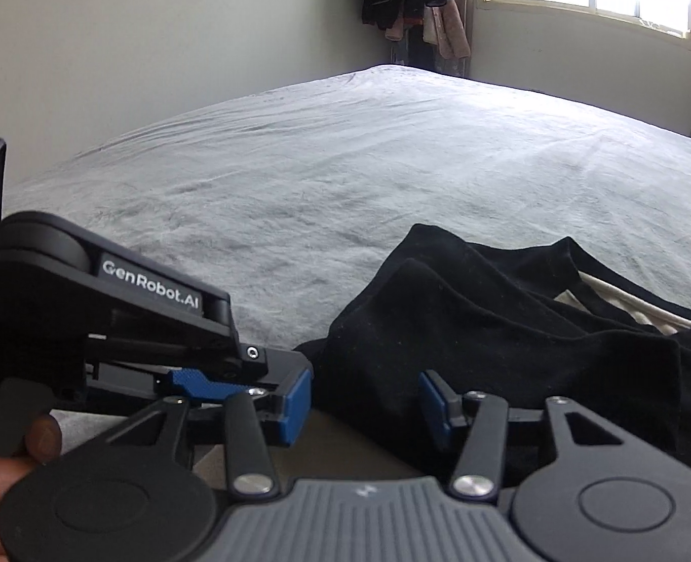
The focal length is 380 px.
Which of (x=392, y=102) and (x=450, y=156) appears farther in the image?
(x=392, y=102)

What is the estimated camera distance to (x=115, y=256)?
0.095m

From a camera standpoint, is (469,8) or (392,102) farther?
(469,8)

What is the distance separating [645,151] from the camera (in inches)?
22.20

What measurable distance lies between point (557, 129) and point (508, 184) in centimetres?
39.8

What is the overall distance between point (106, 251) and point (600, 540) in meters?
0.129

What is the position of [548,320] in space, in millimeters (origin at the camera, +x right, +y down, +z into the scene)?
(119, 23, 198)

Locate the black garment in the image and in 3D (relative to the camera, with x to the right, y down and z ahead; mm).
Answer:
[487,334], at (75, 28, 189)

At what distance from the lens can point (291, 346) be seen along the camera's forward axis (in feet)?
0.705

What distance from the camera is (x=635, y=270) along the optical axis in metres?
0.250

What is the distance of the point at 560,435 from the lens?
66 mm

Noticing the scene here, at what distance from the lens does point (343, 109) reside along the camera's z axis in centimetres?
79.7

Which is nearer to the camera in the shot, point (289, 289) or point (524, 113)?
point (289, 289)

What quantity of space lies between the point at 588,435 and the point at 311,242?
26.6 cm

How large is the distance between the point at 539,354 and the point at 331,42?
2.308 meters

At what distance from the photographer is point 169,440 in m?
0.067

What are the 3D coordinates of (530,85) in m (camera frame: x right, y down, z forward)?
(1.133, -1.226, 1.913)

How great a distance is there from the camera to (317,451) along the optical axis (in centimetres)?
15.5
